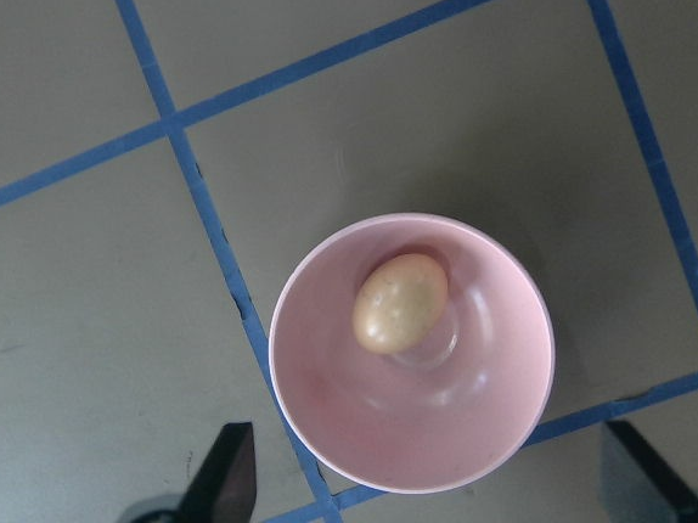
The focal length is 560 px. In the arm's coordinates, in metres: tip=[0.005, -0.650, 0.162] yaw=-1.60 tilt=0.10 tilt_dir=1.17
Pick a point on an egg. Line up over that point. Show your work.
Egg: at (400, 302)
Where the gripper would land: (426, 327)
Error right in the picture: about -0.013 m
Error up in the picture: about 0.014 m
Picture right, in the arm's axes = (cos(yaw), sin(yaw)) = (cos(-1.60), sin(-1.60)) = (-0.029, -1.000)
Picture up, in the arm's axes = (-sin(yaw), cos(yaw)) = (1.000, -0.029)
Move = error right * picture right + error up * picture up = -0.013 * (-0.029, -1.000) + 0.014 * (1.000, -0.029) = (0.014, 0.013) m
New position = tip + move = (0.005, -0.650) + (0.014, 0.013) = (0.019, -0.637) m
Length of the move = sqrt(0.014^2 + 0.013^2) = 0.019 m
Lined up before moving (within 0.02 m)? 0.019 < 0.02, so yes
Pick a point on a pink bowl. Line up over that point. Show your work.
Pink bowl: at (461, 438)
Where the gripper would land: (426, 327)
Error right in the picture: about 0.018 m
Error up in the picture: about -0.057 m
Picture right, in the arm's axes = (cos(yaw), sin(yaw)) = (cos(-1.60), sin(-1.60)) = (-0.029, -1.000)
Picture up, in the arm's axes = (-sin(yaw), cos(yaw)) = (1.000, -0.029)
Move = error right * picture right + error up * picture up = 0.018 * (-0.029, -1.000) + (-0.057) * (1.000, -0.029) = (-0.058, -0.016) m
New position = tip + move = (0.005, -0.650) + (-0.058, -0.016) = (-0.053, -0.666) m
Length of the move = sqrt((-0.058)^2 + (-0.016)^2) = 0.060 m
Lined up before moving (within 0.02 m)? 0.060 >= 0.02, so no
